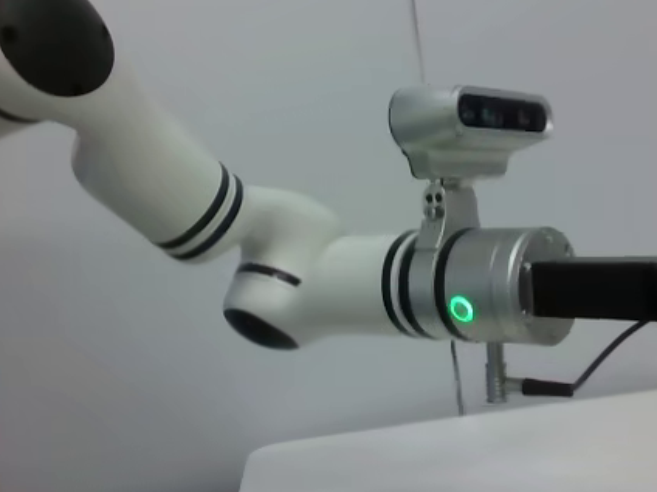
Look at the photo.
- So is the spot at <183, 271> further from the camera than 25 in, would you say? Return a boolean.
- True
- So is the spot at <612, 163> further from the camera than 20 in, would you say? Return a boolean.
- True
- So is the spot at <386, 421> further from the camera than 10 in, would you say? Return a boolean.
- True
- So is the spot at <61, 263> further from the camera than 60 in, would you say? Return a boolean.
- False
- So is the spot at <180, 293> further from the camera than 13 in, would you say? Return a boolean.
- True
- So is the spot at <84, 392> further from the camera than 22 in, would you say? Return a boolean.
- True
